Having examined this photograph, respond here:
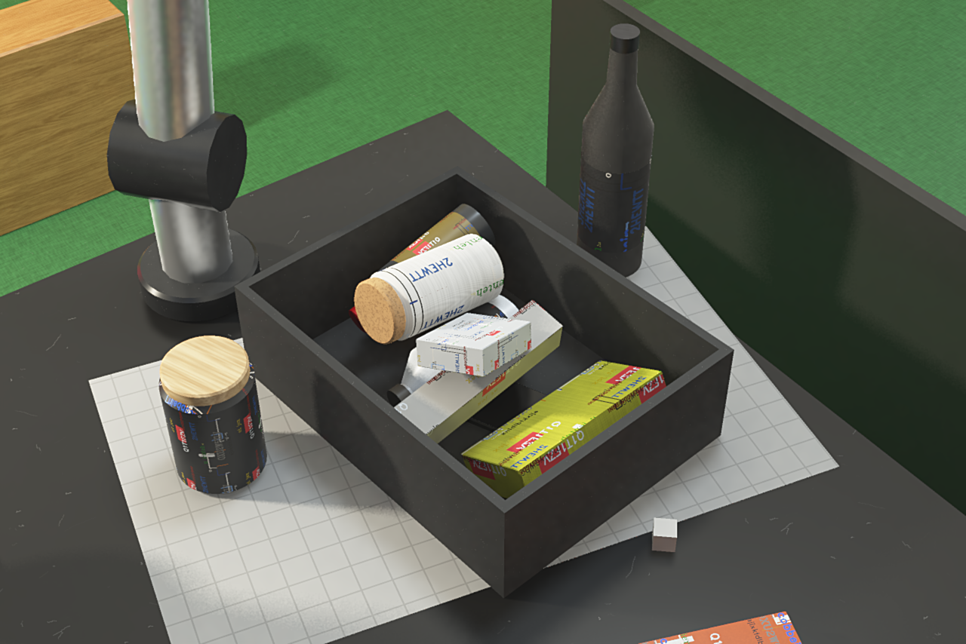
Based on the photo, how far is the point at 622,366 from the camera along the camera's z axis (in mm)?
1461

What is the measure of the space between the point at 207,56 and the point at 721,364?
1.950ft

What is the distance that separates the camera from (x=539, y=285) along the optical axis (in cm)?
157.3

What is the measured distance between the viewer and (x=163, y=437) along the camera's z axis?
146.9cm

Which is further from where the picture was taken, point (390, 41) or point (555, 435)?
point (390, 41)

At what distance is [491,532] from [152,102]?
21.93 inches

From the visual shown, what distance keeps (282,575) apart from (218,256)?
40.5 centimetres

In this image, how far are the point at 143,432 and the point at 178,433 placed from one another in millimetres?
129

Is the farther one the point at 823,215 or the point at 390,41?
the point at 390,41

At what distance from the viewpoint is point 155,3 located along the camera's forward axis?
1.39m

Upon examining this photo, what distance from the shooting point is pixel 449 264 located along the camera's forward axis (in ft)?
4.68

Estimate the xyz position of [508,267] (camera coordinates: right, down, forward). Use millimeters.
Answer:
(28, -61, 1605)

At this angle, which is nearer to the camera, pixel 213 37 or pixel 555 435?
pixel 555 435

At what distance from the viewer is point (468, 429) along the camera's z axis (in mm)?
1472

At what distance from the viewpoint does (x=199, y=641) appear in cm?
128.7

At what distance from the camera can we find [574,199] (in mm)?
2079

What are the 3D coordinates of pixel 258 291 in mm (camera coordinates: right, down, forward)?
(-228, -31, 1472)
